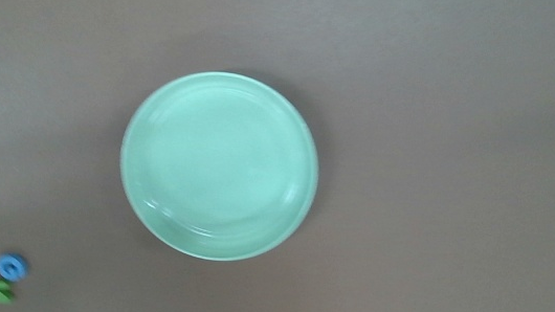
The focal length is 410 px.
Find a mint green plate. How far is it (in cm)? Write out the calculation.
Pixel: (220, 156)
Endpoints: (121, 166), (316, 166)
Size in the image = 316 - 121 = 195 px
True size ≈ 19.7 cm
Distance = focal length × true size / size in the image = 410 × 19.7 / 195 = 41.4 cm
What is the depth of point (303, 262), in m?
0.467
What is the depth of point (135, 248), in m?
0.470
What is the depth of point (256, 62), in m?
0.403
